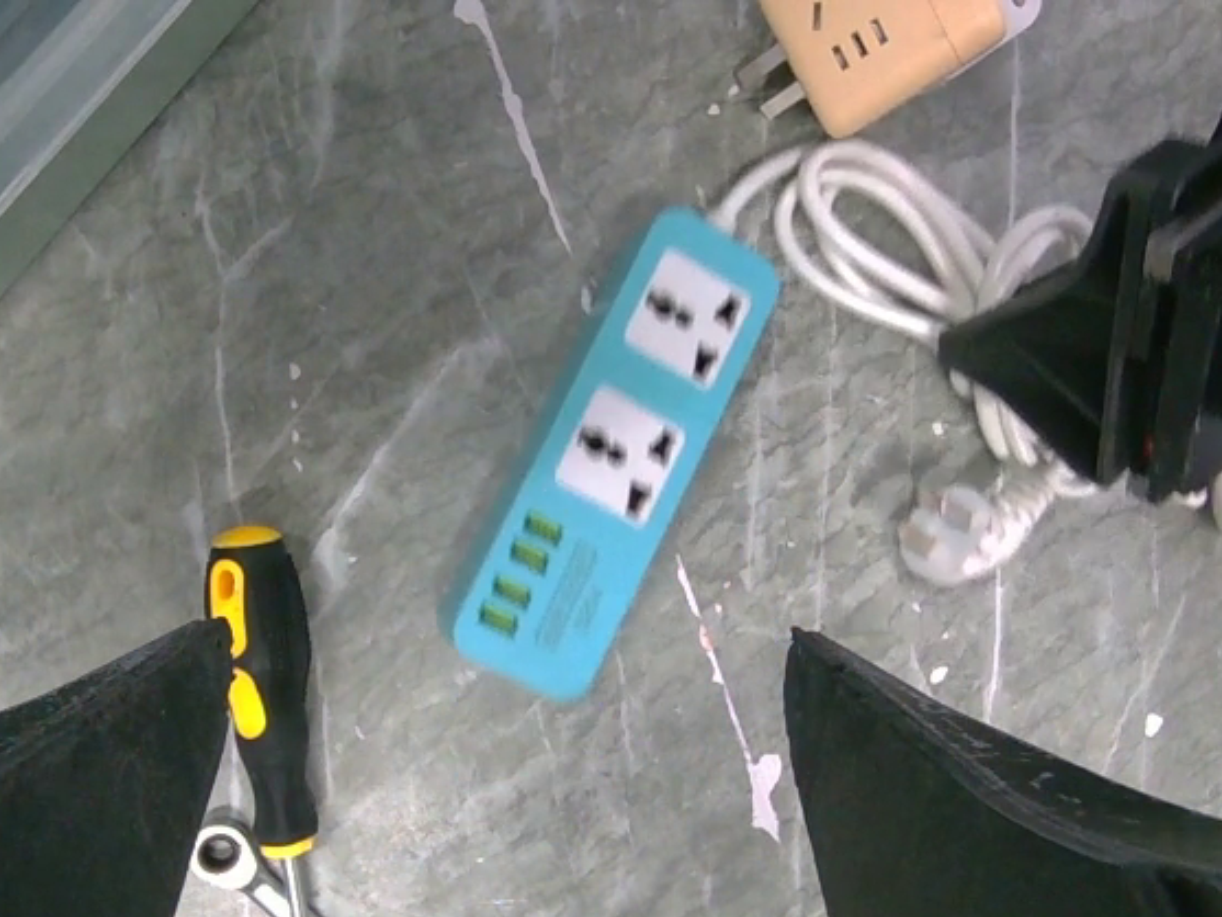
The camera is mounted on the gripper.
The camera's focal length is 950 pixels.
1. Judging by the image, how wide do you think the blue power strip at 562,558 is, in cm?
Somewhere near 5.1 cm.
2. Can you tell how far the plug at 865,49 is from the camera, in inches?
12.0 in from the camera.
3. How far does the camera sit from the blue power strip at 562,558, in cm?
Roughly 30.1 cm.
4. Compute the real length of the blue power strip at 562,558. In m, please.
It's about 0.160 m long.
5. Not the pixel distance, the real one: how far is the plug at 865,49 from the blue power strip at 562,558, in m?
Around 0.192 m.
